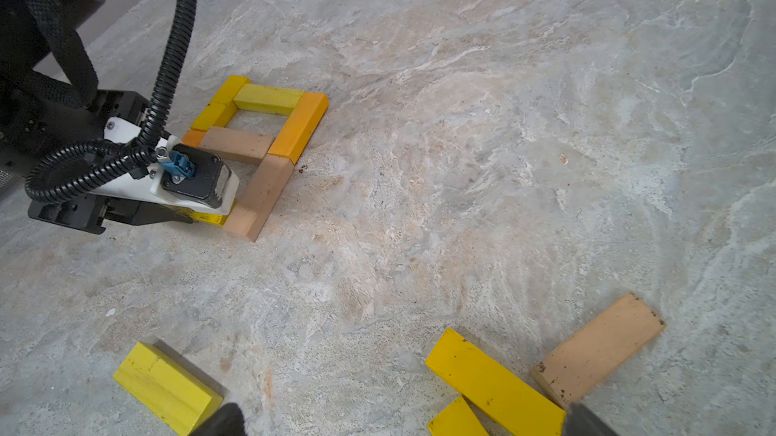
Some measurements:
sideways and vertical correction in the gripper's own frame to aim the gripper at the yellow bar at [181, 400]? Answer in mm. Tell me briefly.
Shift 162 millimeters to the left and 124 millimeters down.
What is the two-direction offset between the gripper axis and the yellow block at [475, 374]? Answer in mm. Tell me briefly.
Move 51 millimeters to the right and 93 millimeters down.
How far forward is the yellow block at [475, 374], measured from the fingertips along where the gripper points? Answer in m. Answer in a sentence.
Ignoring sideways offset, the yellow block at [475, 374] is ahead of the fingertips along the gripper's pointing direction by 0.096 meters.
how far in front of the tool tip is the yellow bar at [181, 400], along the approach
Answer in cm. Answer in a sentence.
Measured along the approach axis, the fingertips are short of the yellow bar at [181, 400] by 10.0 centimeters.
